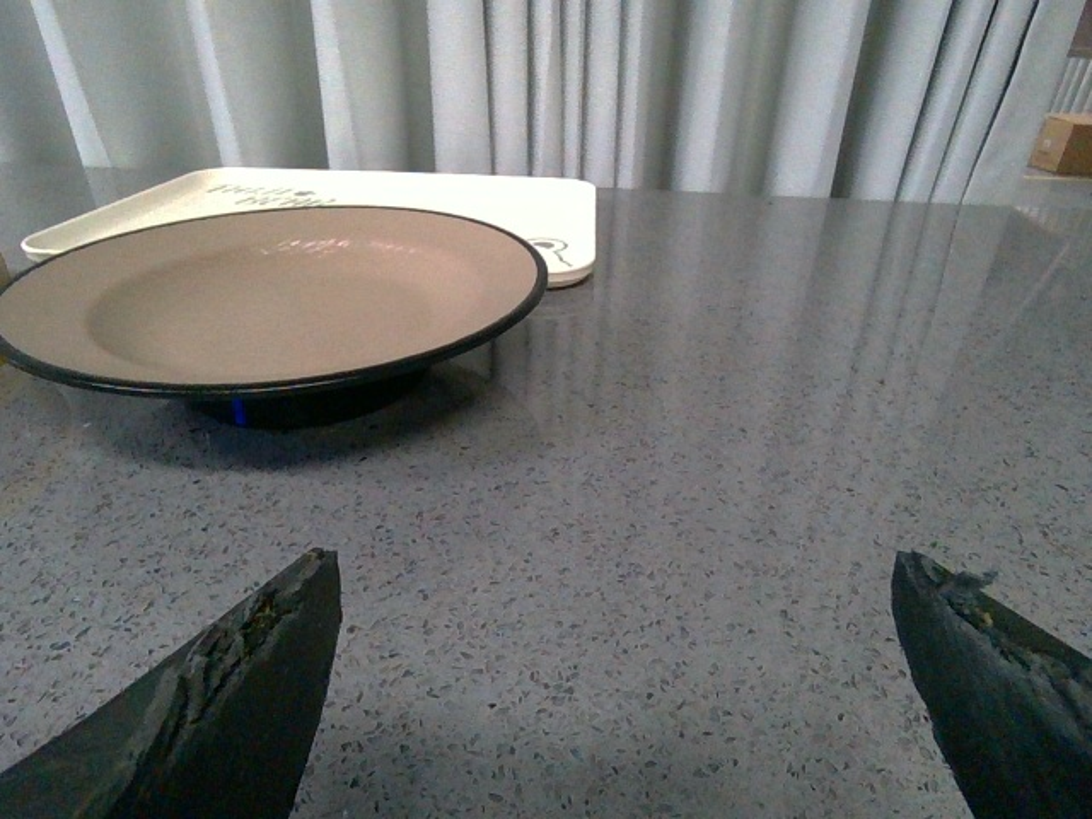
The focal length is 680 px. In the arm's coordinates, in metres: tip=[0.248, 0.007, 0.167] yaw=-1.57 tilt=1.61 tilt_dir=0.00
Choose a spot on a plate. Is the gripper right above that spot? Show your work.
Plate: pixel (260, 302)
Spot straight below the gripper: below the picture
Error right in the picture ~ -0.147 m
Error up in the picture ~ 0.236 m
Picture right, in the arm's axes = (cos(yaw), sin(yaw)) = (cos(-1.57), sin(-1.57)) = (0.001, -1.000)
Picture up, in the arm's axes = (-sin(yaw), cos(yaw)) = (1.000, 0.001)
Move = error right * picture right + error up * picture up = -0.147 * (0.001, -1.000) + 0.236 * (1.000, 0.001) = (0.236, 0.147) m
New position = tip + move = (0.248, 0.007) + (0.236, 0.147) = (0.484, 0.154) m
Length of the move = sqrt(0.236**2 + 0.147**2) = 0.278 m
Lined up (within 0.02 m)? 0.278 >= 0.02, so no
